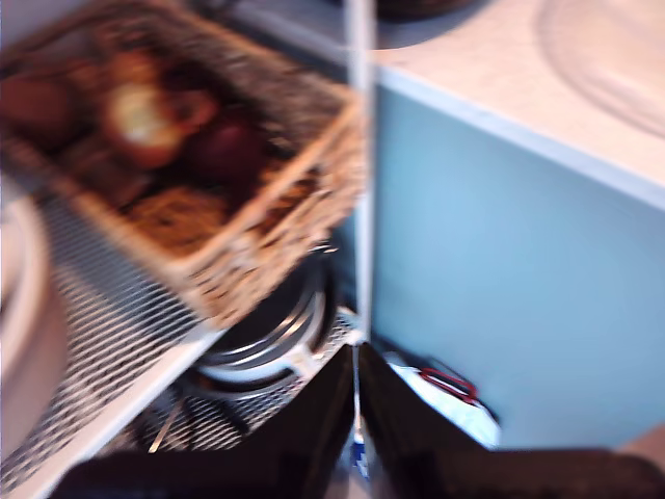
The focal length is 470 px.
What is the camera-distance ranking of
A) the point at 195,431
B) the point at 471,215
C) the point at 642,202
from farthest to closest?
the point at 195,431, the point at 471,215, the point at 642,202

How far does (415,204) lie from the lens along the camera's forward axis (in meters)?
0.528

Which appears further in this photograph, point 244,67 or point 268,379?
point 268,379

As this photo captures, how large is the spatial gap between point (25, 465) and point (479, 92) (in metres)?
0.430

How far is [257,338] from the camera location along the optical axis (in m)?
0.546

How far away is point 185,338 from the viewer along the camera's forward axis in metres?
0.366

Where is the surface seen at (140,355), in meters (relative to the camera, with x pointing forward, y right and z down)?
(0.361, -0.155, 0.073)

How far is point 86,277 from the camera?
40.1 cm

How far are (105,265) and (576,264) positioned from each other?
41.3 cm

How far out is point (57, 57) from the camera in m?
0.406

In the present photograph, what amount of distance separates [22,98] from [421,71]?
12.92 inches

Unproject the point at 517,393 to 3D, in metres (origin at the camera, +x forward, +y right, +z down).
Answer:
(0.663, 0.244, 0.189)

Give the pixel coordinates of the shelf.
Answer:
(361,67)

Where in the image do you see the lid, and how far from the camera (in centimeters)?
[612,52], 39.7 centimeters

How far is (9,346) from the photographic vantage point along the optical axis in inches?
9.37

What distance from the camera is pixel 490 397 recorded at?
73.2cm

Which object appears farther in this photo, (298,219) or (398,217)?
(398,217)

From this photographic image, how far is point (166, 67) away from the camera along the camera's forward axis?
1.406 feet

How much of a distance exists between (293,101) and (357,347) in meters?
0.318
